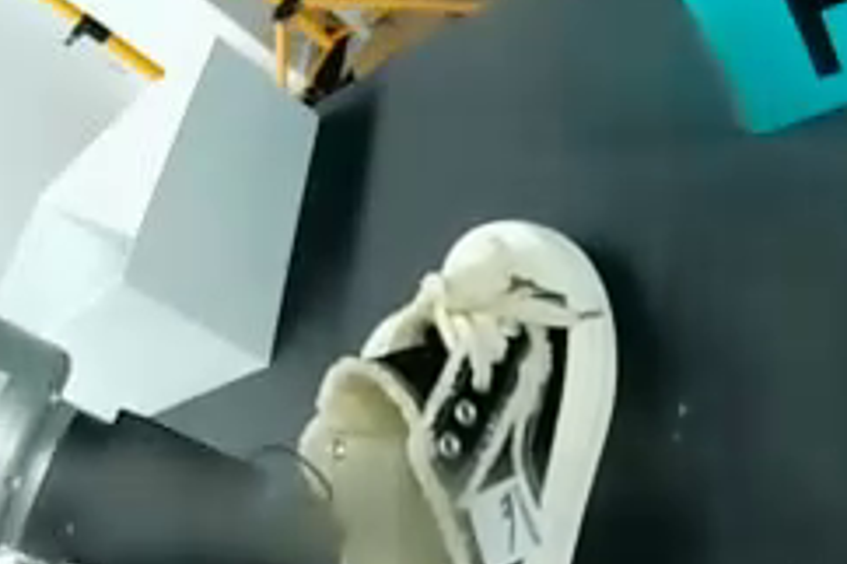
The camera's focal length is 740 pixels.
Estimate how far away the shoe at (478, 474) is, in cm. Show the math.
Real size ~ 13.0 cm
Endpoints: (305, 431), (587, 502)
Apparent size = sqrt((587 - 305)**2 + (502 - 431)**2) = 291 px
Distance from the camera = focal length * real size / apparent size = 740 * 13.0 / 291 = 33.1 cm
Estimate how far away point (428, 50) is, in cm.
63.4
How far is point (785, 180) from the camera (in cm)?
33.3
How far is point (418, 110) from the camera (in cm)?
59.5
